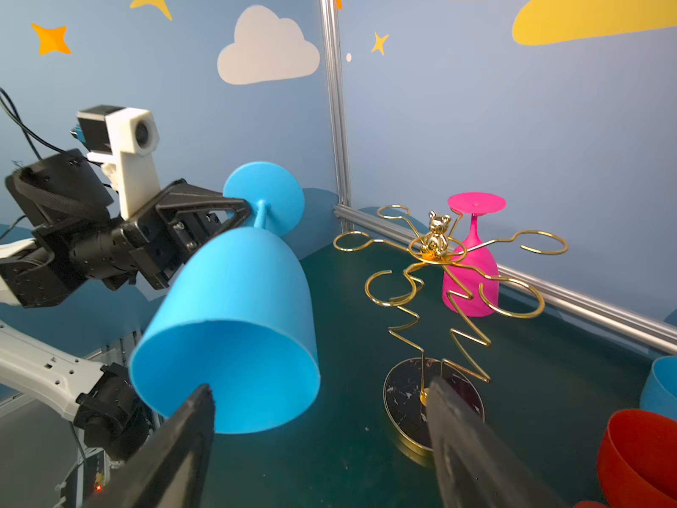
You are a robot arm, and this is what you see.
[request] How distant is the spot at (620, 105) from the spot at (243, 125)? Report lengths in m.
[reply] About 0.75 metres
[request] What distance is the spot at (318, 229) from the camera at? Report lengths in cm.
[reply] About 103 centimetres
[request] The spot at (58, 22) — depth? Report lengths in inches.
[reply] About 18 inches
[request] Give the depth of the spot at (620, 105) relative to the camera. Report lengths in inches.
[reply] About 18 inches
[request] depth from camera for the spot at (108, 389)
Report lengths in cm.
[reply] About 41 centimetres
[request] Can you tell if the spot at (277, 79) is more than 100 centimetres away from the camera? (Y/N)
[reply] N
